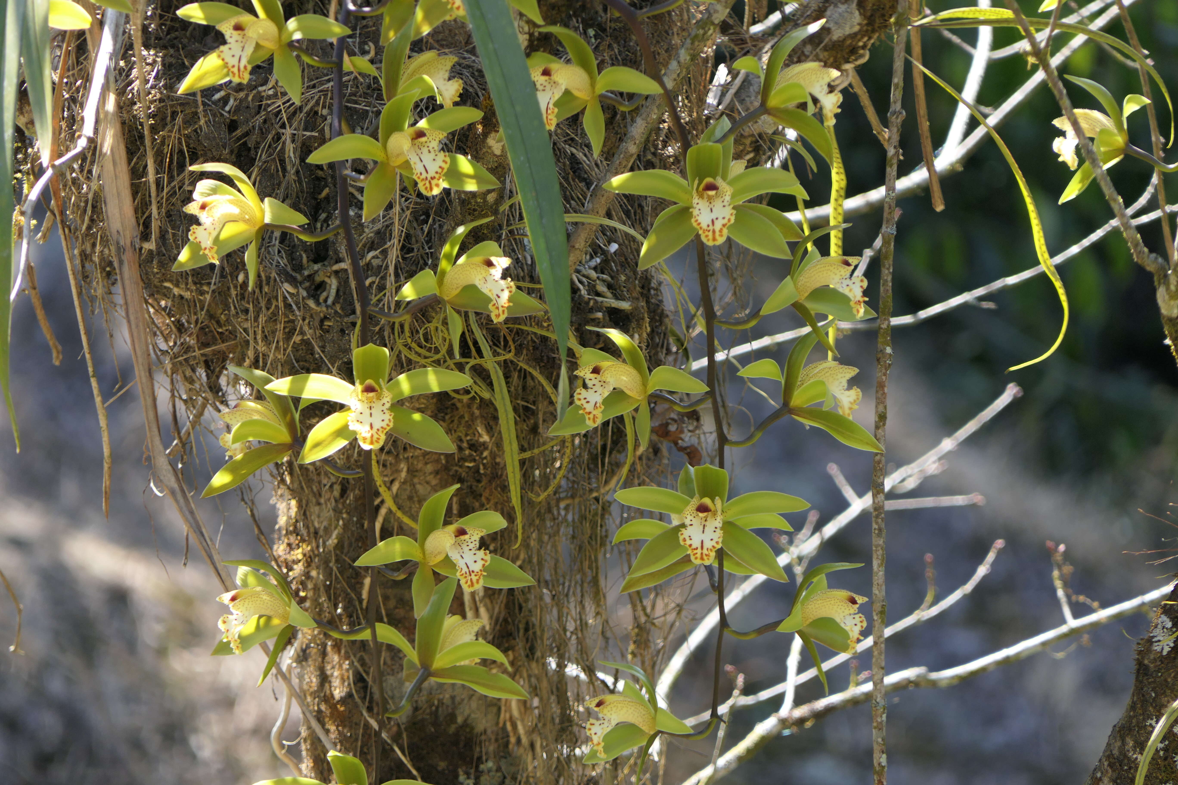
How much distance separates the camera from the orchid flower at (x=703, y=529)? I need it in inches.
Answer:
Roughly 17.1 inches
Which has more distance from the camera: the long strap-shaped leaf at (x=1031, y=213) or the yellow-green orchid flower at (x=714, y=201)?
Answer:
The long strap-shaped leaf
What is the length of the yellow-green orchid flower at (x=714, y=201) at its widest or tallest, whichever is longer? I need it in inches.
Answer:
Roughly 3.1 inches
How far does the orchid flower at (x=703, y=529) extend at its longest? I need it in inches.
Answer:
Roughly 3.2 inches
